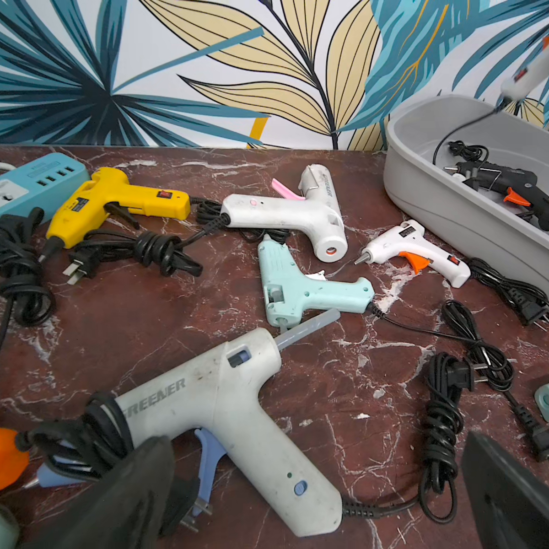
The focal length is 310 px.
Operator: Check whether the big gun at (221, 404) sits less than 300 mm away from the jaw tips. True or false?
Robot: true
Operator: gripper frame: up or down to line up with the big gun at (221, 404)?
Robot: down
